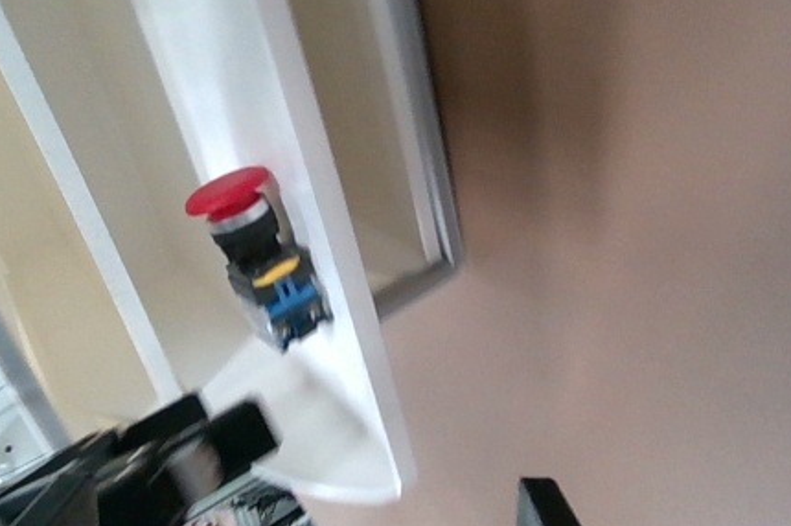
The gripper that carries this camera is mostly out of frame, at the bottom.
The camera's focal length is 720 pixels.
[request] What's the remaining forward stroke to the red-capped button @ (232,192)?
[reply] The forward offset of the red-capped button @ (232,192) from the gripper's fingertips along the tool axis is 14.7 cm.
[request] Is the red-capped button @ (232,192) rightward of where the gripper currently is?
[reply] no
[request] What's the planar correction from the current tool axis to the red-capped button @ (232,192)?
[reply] The alignment correction needed for the red-capped button @ (232,192) in gripper coordinates is 4.1 cm left and 7.3 cm up.
